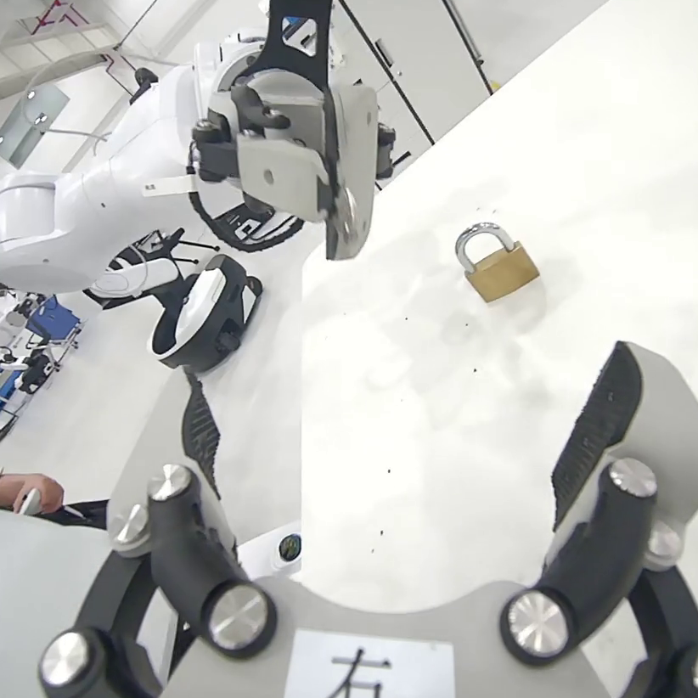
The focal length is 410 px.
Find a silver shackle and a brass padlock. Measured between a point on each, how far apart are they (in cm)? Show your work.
Silver shackle: at (497, 232), depth ≈ 27.7 cm
Brass padlock: at (508, 269), depth ≈ 28.8 cm
Gap in the image plane ≈ 2.6 cm
Depth gap = 28.8 − 27.7 = 1.1 cm
Total distance = √(gap in the image plane² + depth gap²) = √(2.6² + 1.1²) = 2.8 cm
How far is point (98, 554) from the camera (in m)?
0.356
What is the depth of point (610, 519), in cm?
6.9
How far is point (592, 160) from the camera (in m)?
0.324
